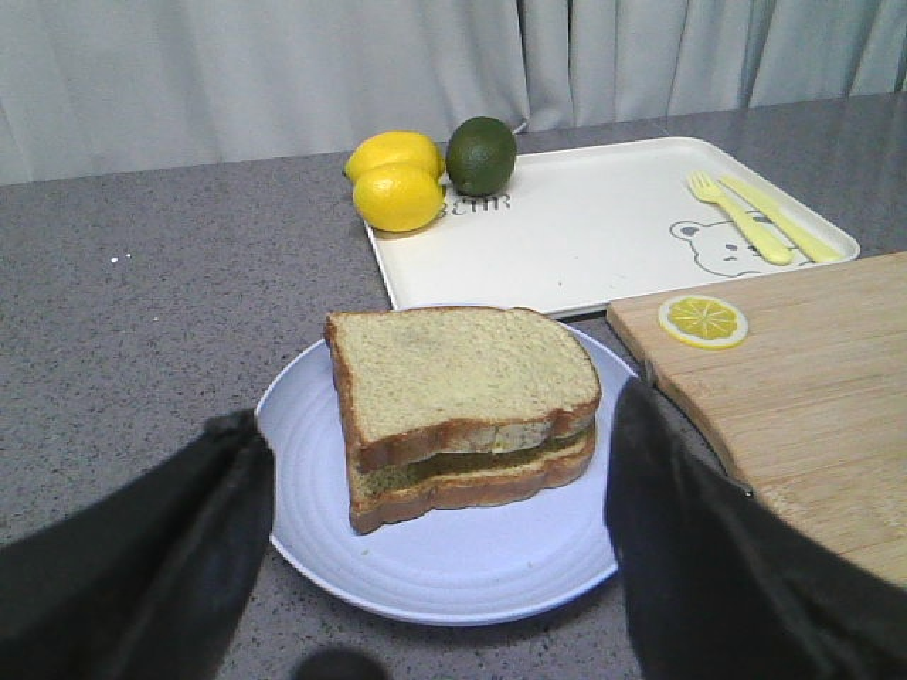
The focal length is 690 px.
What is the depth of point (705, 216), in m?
0.625
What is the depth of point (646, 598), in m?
0.098
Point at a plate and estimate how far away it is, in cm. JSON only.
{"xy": [474, 565], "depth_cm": 33.6}
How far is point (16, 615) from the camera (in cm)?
6.0
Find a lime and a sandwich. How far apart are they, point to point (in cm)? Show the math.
Lime: pixel (483, 145), depth ~ 62.7 cm
Sandwich: pixel (468, 404), depth ~ 34.5 cm
Offset in the image plane ~ 19.6 cm
Depth offset = 62.7 - 34.5 = 28.2 cm
Distance = sqrt(offset in the image plane**2 + depth offset**2) = sqrt(19.6**2 + 28.2**2) = 34.3 cm
